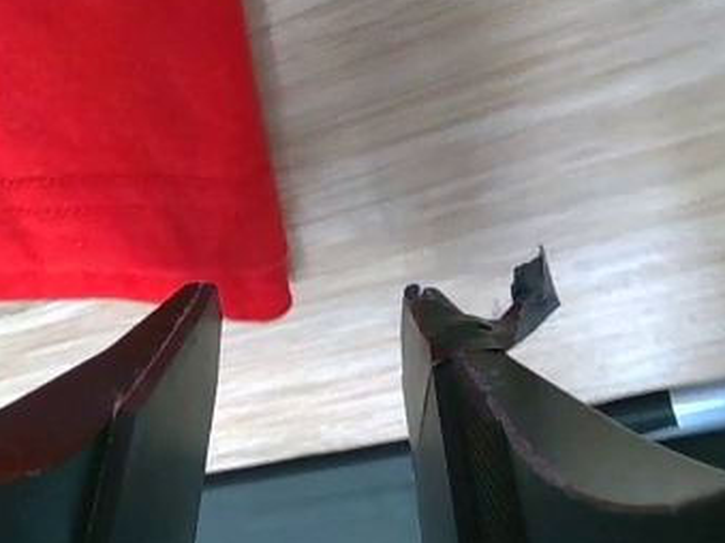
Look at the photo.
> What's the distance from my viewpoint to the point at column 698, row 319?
16.1 centimeters.
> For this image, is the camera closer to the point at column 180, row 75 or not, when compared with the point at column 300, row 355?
Yes.
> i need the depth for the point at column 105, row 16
13.2 centimeters.
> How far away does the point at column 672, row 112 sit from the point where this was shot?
13.5 centimeters.
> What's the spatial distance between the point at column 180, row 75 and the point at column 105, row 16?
1.5 centimeters.
